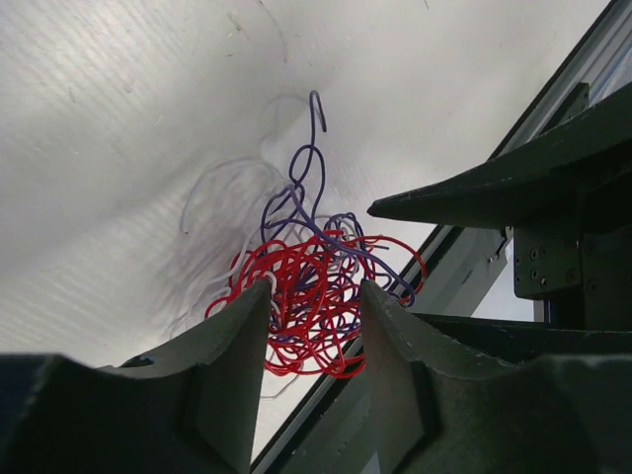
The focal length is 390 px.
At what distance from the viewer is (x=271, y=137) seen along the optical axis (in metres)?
0.209

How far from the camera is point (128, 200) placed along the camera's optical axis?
17.3 cm

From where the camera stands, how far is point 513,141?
1.263 feet

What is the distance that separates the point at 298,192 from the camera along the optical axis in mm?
233

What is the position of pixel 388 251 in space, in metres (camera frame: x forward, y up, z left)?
(0.316, -0.007, -0.057)

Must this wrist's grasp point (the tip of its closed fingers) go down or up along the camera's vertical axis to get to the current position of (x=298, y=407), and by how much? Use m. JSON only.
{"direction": "down", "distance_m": 0.116}

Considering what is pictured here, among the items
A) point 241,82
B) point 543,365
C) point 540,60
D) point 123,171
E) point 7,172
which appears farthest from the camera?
point 540,60

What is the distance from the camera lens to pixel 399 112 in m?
0.267

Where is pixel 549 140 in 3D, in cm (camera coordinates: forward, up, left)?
(15.2, 4.1, -9.2)

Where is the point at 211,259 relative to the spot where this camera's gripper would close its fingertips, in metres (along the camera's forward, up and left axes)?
(0.062, 0.008, 0.056)

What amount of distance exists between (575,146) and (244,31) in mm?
149

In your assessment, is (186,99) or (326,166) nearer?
(186,99)

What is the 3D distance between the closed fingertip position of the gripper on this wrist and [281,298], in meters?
0.054

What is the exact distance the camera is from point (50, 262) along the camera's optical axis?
0.527 feet

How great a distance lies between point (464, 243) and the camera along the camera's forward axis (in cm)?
39.2

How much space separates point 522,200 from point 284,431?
0.820ft

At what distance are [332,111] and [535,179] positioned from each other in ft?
0.400

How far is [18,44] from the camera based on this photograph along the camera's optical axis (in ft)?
0.432

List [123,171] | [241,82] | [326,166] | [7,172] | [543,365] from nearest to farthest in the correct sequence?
[543,365], [7,172], [123,171], [241,82], [326,166]

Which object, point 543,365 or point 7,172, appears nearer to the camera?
point 543,365

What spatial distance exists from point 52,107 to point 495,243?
420mm

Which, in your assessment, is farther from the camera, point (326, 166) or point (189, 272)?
point (326, 166)

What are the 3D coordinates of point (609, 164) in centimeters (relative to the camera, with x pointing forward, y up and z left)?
(13.8, 2.8, -10.5)

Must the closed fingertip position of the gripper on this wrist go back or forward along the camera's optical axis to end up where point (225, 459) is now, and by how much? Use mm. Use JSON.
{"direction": "back", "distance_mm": 73}

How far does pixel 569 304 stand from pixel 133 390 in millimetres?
188

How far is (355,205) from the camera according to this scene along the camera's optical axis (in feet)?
0.891

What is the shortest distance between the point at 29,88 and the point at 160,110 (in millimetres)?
46
